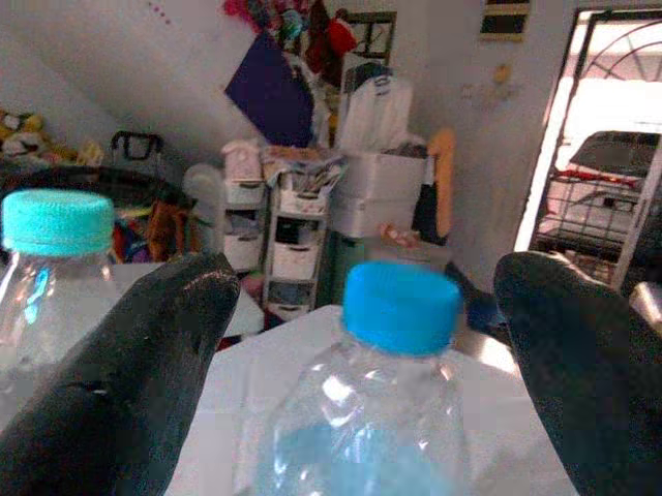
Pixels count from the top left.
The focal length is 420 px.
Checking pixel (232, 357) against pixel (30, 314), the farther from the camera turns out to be pixel (232, 357).
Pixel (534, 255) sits 9.3 centimeters from the camera.
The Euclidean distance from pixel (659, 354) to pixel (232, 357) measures 44.4 centimeters.
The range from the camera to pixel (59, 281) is 13.2 centimeters.
